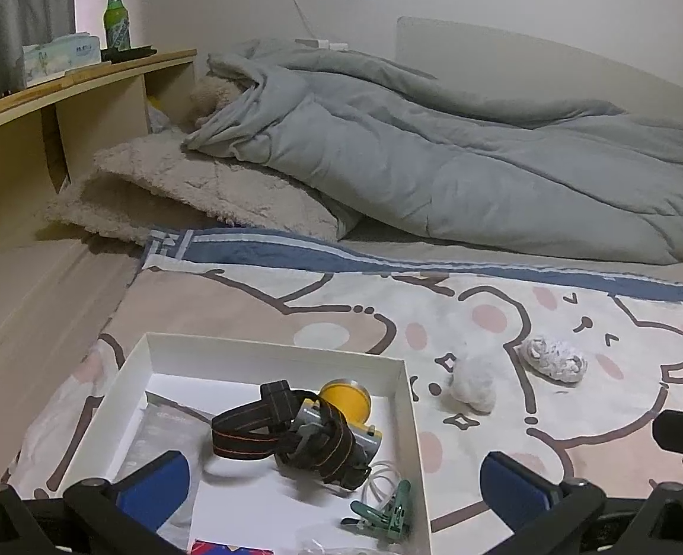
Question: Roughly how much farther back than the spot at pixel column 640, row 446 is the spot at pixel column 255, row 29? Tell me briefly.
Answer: That's about 28.7 inches.

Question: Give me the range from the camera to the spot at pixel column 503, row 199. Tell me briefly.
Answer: Around 29.7 inches.

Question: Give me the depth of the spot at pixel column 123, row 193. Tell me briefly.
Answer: The spot at pixel column 123, row 193 sits about 26.4 inches away.

